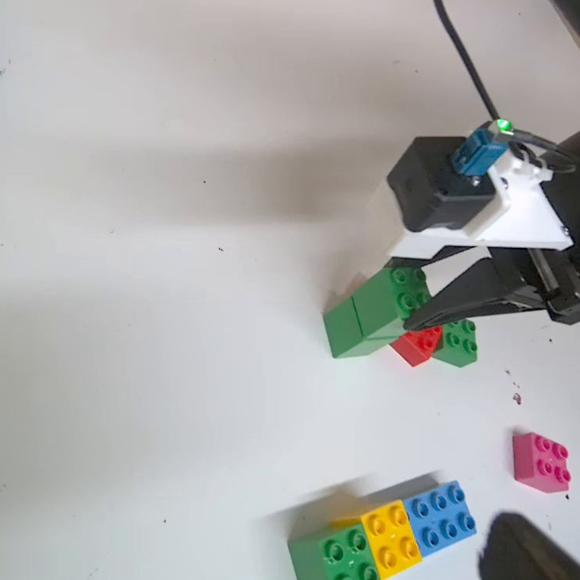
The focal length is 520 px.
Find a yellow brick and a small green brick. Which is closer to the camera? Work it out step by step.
Yellow brick: pixel (395, 549), depth ~ 29.4 cm
Small green brick: pixel (348, 344), depth ~ 36.6 cm
Compare the depths: 29.4 < 36.6
Closer: yellow brick
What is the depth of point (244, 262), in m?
0.390
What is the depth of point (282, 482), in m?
0.327
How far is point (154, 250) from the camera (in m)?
0.368
